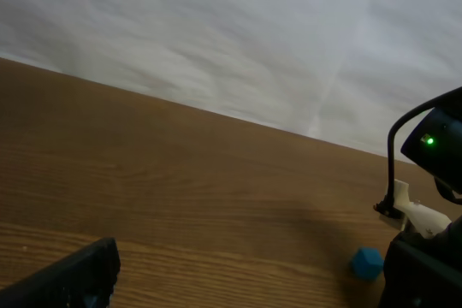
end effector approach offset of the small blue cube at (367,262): 17.9 centimetres.
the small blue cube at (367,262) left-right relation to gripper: Right.
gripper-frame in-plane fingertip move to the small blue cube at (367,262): 13.3 centimetres right, 19.2 centimetres down.
